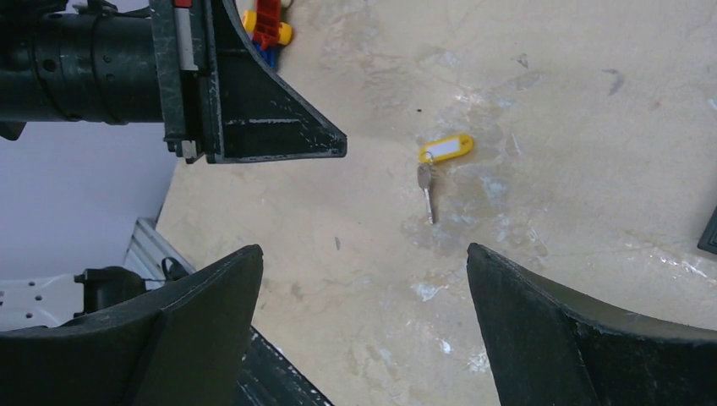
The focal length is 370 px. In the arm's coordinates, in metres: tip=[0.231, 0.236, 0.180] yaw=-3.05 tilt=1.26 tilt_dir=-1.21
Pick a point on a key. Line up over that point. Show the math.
Key: pixel (426, 190)
Spot straight below the gripper: (504, 302)
Error right in the image ≈ -0.054 m
Error up in the image ≈ 0.100 m
Image right, in the arm's axes = (cos(yaw), sin(yaw)) = (cos(-3.05), sin(-3.05)) = (-0.996, -0.091)
Image up, in the arm's axes = (-sin(yaw), cos(yaw)) = (0.091, -0.996)
Move = error right × image right + error up × image up = -0.054 × (-0.996, -0.091) + 0.100 × (0.091, -0.996) = (0.063, -0.095) m
Target = tip + move = (0.231, 0.236) + (0.063, -0.095) = (0.294, 0.141) m
Length of the move = √(0.063² + (-0.095)²) = 0.114 m
Lined up to begin with (within 0.02 m)? 0.114 ≥ 0.02, so no
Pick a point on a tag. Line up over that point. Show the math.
Tag: pixel (446, 148)
Spot straight below the gripper: (504, 302)
Error right in the image ≈ -0.029 m
Error up in the image ≈ 0.131 m
Image right, in the arm's axes = (cos(yaw), sin(yaw)) = (cos(-3.05), sin(-3.05)) = (-0.996, -0.091)
Image up, in the arm's axes = (-sin(yaw), cos(yaw)) = (0.091, -0.996)
Move = error right × image right + error up × image up = -0.029 × (-0.996, -0.091) + 0.131 × (0.091, -0.996) = (0.041, -0.128) m
Target = tip + move = (0.231, 0.236) + (0.041, -0.128) = (0.272, 0.108) m
Length of the move = √(0.041² + (-0.128)²) = 0.134 m
Lined up to begin with (within 0.02 m)? 0.134 ≥ 0.02, so no
